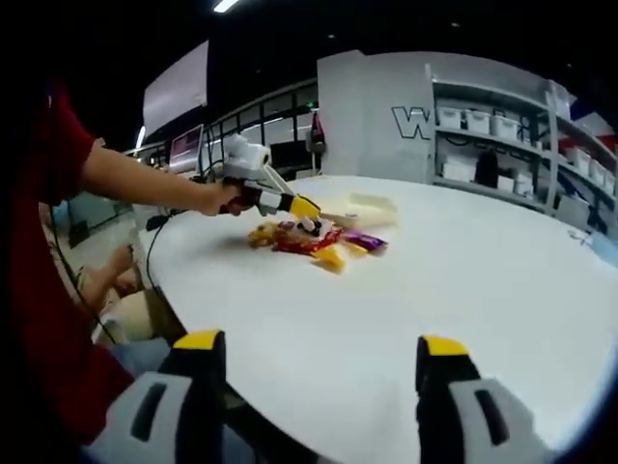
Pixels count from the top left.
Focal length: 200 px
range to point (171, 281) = 25 centimeters
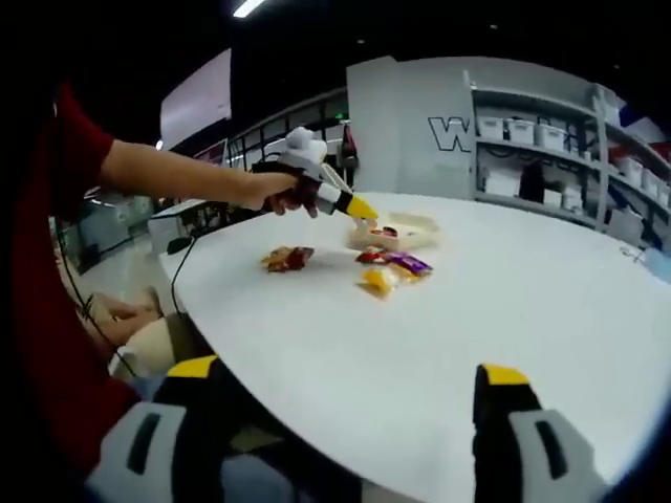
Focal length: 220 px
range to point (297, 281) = 33 centimeters
